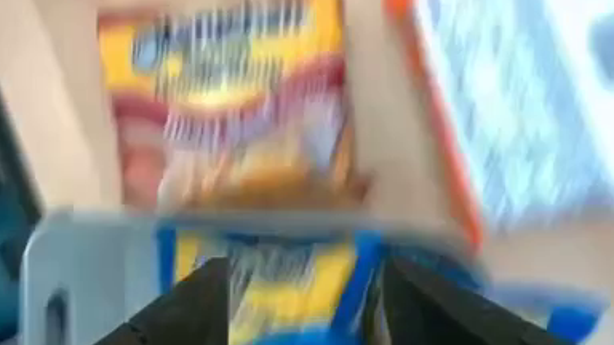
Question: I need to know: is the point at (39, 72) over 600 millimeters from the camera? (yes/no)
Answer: no

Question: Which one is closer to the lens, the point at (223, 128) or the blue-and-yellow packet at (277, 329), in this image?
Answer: The blue-and-yellow packet at (277, 329) is the nearer one.

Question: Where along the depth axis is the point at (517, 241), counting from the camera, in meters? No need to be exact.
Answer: About 0.26 meters.

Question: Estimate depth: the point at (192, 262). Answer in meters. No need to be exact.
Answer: It's 0.23 meters away.

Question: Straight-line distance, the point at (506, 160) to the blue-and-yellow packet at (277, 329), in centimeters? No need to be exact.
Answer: Just about 12 centimeters.

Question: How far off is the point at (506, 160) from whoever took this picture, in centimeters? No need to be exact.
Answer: Close to 23 centimeters.

